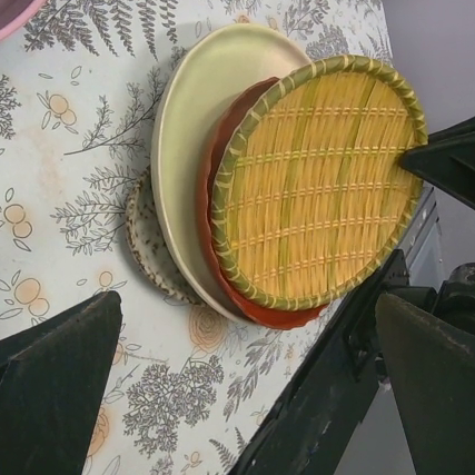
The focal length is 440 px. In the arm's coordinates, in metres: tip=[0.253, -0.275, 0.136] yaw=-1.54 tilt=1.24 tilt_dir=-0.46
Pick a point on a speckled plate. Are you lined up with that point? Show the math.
Speckled plate: at (145, 239)
Going straight down, the gripper lands at: (60, 299)
Offset right in the image ≈ 0.045 m
Offset up in the image ≈ 0.035 m
Image right, in the arm's axes = (cos(yaw), sin(yaw)) = (cos(-1.54), sin(-1.54)) = (0.031, -1.000)
Image up, in the arm's axes = (-sin(yaw), cos(yaw)) = (1.000, 0.031)
Move = offset right × image right + offset up × image up = 0.045 × (0.031, -1.000) + 0.035 × (1.000, 0.031) = (0.036, -0.044) m
Target = tip + move = (0.253, -0.275) + (0.036, -0.044) = (0.289, -0.319) m
Distance to move = √(0.036² + (-0.044)²) = 0.057 m
Lined up (within 0.02 m)? 0.057 ≥ 0.02, so no
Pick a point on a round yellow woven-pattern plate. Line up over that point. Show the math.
Round yellow woven-pattern plate: at (313, 201)
Going straight down, the gripper lands at: (60, 299)
Offset right in the image ≈ 0.154 m
Offset up in the image ≈ 0.070 m
Image right, in the arm's axes = (cos(yaw), sin(yaw)) = (cos(-1.54), sin(-1.54)) = (0.031, -1.000)
Image up, in the arm's axes = (-sin(yaw), cos(yaw)) = (1.000, 0.031)
Move = offset right × image right + offset up × image up = 0.154 × (0.031, -1.000) + 0.070 × (1.000, 0.031) = (0.075, -0.152) m
Target = tip + move = (0.253, -0.275) + (0.075, -0.152) = (0.328, -0.427) m
Distance to move = √(0.075² + (-0.152)²) = 0.169 m
Lined up to begin with (within 0.02 m)? 0.169 ≥ 0.02, so no
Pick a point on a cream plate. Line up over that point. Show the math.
Cream plate: at (239, 56)
Going straight down, the gripper lands at: (60, 299)
Offset right in the image ≈ 0.096 m
Offset up in the image ≈ 0.162 m
Image right, in the arm's axes = (cos(yaw), sin(yaw)) = (cos(-1.54), sin(-1.54)) = (0.031, -1.000)
Image up, in the arm's axes = (-sin(yaw), cos(yaw)) = (1.000, 0.031)
Move = offset right × image right + offset up × image up = 0.096 × (0.031, -1.000) + 0.162 × (1.000, 0.031) = (0.165, -0.091) m
Target = tip + move = (0.253, -0.275) + (0.165, -0.091) = (0.418, -0.366) m
Distance to move = √(0.165² + (-0.091)²) = 0.188 m
Lined up to begin with (within 0.02 m)? 0.188 ≥ 0.02, so no
